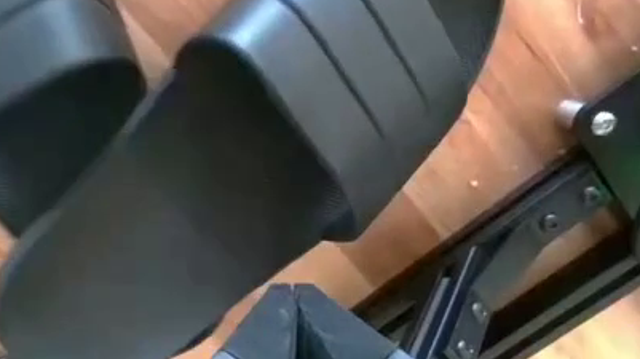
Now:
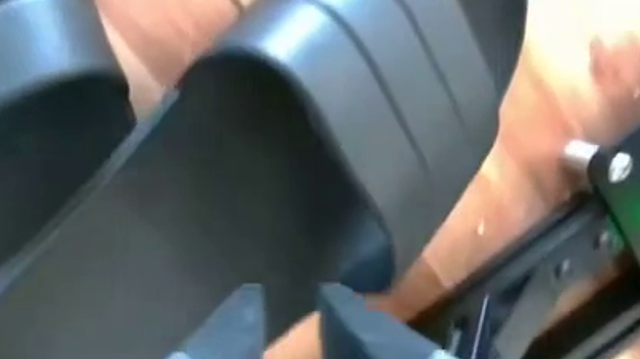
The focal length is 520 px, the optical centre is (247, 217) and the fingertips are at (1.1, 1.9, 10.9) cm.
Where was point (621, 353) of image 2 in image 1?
[616, 301]
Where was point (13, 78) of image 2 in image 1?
[41, 69]
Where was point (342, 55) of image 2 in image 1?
[300, 43]
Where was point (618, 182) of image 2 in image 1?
[601, 139]
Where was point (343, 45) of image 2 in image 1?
[302, 35]
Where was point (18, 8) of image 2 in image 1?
[42, 12]
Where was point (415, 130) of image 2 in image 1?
[371, 104]
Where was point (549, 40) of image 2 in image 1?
[540, 5]
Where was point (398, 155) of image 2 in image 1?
[356, 128]
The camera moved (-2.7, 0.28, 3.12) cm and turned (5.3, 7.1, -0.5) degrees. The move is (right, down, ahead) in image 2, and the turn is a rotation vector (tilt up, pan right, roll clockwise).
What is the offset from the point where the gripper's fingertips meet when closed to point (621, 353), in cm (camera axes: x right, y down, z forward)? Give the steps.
Match in image 1: (616, 301)
Lens distortion: small
Without the rotation = (616, 301) rotated by (-5.3, -7.1, 0.5) degrees = (531, 346)
Disparity in x = 531 - 621 = -90 px
Pixels from centre = 531 - 247 = 284 px
Depth = (focal length * move right - pixels from centre * move ahead) / disparity = (520 * (-2.7) - 284 * 3.12) / (-90) = (-1404 - 886.08) / (-90) = -2290.08 / (-90) = 25.4 cm
Right of the camera ≈ 18.5 cm
Down from the camera ≈ 6.7 cm
Offset = (right, down, depth) - fingertips = (18.5, 6.7, 25.4) - (1.1, 1.9, 10.9) = (17.4, 4.8, 14.5) cm
Between the fingers? no
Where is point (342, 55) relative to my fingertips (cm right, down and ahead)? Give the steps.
Match in image 1: (300, 43)
Lens distortion: small
Without the rotation = (300, 43) rotated by (-5.3, -7.1, 0.5) degrees = (236, 96)
Disparity in x = 236 - 342 = -106 px
Pixels from centre = 236 - 247 = -11 px
Depth = (focal length * move right - pixels from centre * move ahead) / disparity = (520 * (-2.7) - (-11) * 3.12) / (-106) = (-1404 - (-34.32)) / (-106) = -1369.68 / (-106) = 12.9 cm
Right of the camera = (x - centre x) * depth / focal length = (342 - 247) * 12.9 / 520 = 2.4 cm
Down from the camera = (y - centre y) * depth / focal length = (55 - 217) * 12.9 / 520 = -4.0 cm
Offset = (right, down, depth) - fingertips = (2.4, -4.0, 12.9) - (1.1, 1.9, 10.9) = (1.3, -5.9, 2.0) cm
Between the fingers? no
